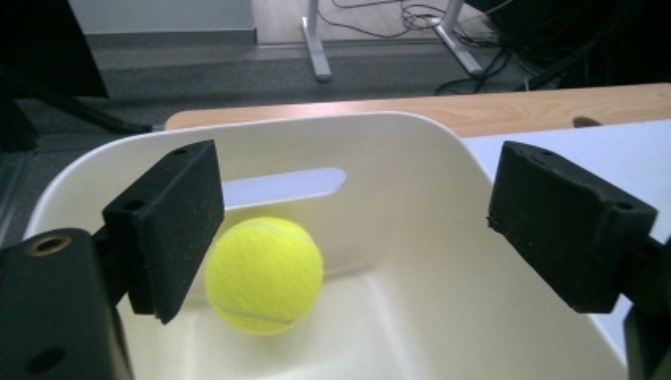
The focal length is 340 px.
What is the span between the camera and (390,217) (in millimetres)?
237

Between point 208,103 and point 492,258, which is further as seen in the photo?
point 208,103

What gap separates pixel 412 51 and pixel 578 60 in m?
0.766

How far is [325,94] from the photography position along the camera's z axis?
4.937 feet

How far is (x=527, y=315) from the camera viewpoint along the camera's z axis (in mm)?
147

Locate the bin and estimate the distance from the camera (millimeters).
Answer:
(317, 122), 170 millimeters

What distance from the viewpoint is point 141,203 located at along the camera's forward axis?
2.78 inches

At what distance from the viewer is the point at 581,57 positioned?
135.0cm

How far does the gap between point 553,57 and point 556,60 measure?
0.026 metres

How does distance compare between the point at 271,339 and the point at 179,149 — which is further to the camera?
the point at 271,339

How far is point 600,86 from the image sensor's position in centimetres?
133.0

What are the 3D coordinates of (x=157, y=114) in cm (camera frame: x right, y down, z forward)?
(-67.8, -28.7, 130.3)

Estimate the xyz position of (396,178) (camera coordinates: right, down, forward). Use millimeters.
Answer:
(37, -7, 209)

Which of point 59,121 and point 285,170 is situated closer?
point 285,170

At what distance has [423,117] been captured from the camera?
0.581ft

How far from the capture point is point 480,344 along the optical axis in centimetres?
18.2

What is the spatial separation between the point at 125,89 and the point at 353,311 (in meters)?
1.483

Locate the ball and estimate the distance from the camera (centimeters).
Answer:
(265,276), 19.0 centimeters

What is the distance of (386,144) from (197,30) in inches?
66.15
